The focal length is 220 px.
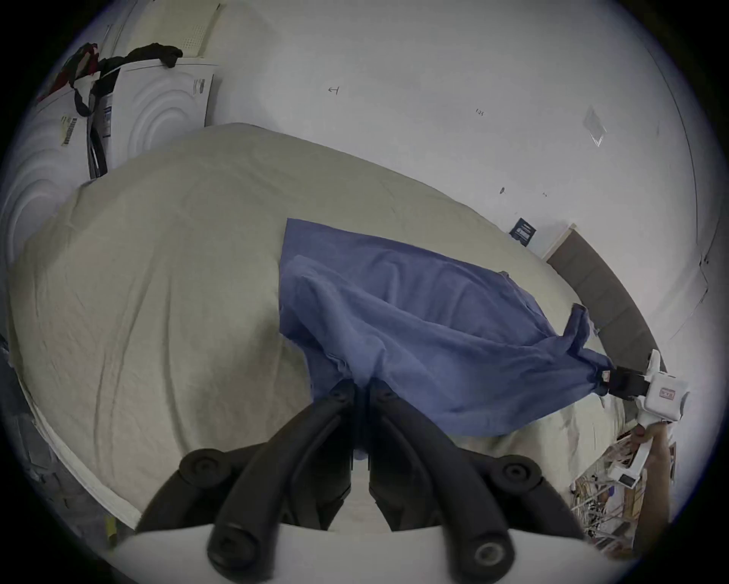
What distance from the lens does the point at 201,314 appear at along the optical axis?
17.5 cm

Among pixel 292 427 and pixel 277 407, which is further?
pixel 277 407

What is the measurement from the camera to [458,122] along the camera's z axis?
73.7 cm

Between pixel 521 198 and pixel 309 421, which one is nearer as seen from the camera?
pixel 309 421

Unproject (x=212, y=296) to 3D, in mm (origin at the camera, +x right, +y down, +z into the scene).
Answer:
(-162, 4, 191)

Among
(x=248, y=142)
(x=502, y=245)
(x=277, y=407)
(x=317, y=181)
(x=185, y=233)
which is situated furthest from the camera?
(x=502, y=245)

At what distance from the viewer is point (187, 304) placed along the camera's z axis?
6.81 inches

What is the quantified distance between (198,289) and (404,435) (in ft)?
0.776

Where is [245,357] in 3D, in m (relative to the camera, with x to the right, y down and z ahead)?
(-0.108, 0.058, 0.170)

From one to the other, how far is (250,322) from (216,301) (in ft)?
0.154

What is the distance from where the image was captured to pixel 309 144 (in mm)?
730

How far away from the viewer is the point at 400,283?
295mm

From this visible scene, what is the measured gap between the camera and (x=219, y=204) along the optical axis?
0.280m

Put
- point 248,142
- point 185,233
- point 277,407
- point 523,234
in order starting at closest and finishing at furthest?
point 277,407, point 185,233, point 248,142, point 523,234

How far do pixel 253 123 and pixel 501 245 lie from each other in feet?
4.237

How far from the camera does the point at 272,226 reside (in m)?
0.292

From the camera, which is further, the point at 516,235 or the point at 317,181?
the point at 516,235

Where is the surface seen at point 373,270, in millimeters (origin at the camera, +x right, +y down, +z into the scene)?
(12, -30, 294)

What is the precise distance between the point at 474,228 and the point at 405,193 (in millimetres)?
288

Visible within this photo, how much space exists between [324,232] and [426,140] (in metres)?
0.876

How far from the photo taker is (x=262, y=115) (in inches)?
29.34

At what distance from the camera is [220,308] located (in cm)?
18.7

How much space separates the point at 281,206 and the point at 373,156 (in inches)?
30.44
